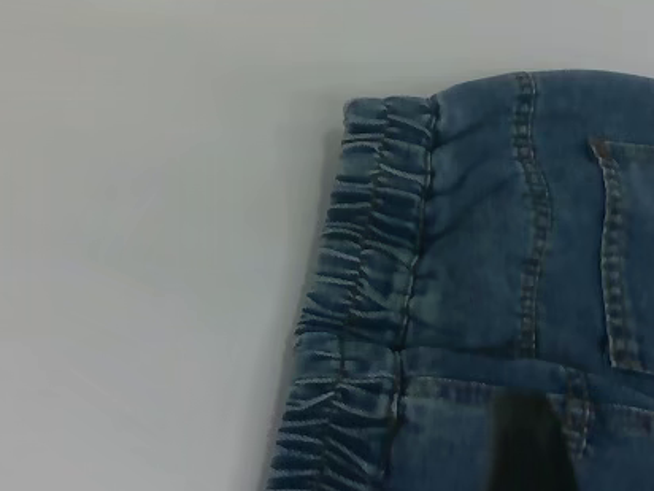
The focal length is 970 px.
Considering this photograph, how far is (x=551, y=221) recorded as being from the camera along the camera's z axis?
42.5cm

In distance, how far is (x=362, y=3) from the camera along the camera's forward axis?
47.5 cm

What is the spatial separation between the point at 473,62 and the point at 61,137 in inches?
7.88

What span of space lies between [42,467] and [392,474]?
124 mm

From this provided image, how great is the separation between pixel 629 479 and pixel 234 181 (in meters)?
0.200

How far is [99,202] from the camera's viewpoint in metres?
0.397

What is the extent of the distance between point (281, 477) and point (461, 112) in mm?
178

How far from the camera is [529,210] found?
42.3cm

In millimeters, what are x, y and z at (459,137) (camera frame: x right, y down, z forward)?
(58, -48, 424)

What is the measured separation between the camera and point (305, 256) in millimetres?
406

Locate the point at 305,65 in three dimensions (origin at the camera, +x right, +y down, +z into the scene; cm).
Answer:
(-1.0, -8.3, 44.9)

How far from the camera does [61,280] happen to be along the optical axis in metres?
0.380

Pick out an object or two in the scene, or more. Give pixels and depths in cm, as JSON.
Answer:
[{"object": "waistband", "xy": [351, 329], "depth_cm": 37.9}]

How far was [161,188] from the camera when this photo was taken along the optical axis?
15.98 inches

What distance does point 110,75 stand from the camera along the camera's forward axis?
0.424 metres
